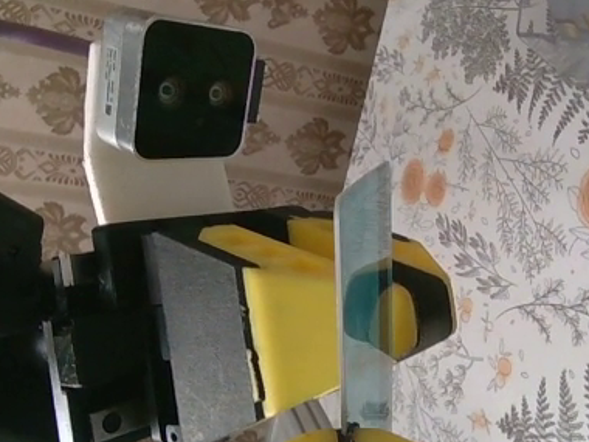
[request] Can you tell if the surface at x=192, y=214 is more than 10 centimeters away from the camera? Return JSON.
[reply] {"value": true}
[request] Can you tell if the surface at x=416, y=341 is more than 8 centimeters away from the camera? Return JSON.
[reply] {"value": true}
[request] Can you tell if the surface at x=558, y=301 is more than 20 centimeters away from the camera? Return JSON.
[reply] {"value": true}
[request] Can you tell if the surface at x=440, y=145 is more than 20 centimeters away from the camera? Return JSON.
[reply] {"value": true}
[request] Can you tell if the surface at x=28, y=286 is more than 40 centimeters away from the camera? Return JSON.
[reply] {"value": false}
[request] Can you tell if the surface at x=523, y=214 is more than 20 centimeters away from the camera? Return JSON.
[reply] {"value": true}
